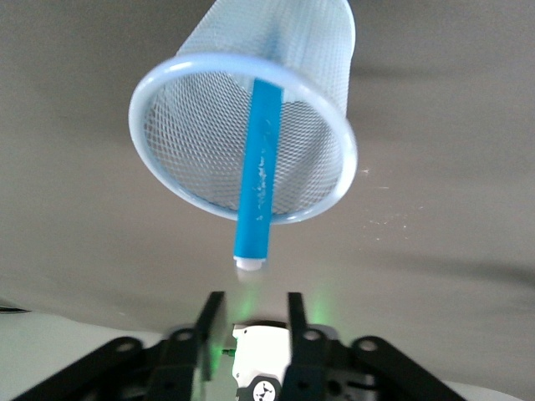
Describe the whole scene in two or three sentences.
A pale mesh cup lies on its side on a plain greyish surface, with a blue marker sticking out of its open end. Black gripper fingers reach in from the bottom of the view, with a white object between them. A faint green glow shows on the surface near the fingertips.
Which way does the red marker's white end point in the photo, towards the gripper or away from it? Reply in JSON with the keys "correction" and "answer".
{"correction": "The marker is blue, not red.", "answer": "towards the gripper"}
What distance separates the blue marker at <257, 180> from the camera? Give it in millimeters.
142
What would it take, sideways and vertically, for the arm to point at the blue marker at <257, 180>? Give it in millimeters.
right 5 / up 71
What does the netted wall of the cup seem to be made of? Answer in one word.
Metal
The gripper tips — how far from the meshed blue cup at <199, 125>? Give it in millimeters.
101
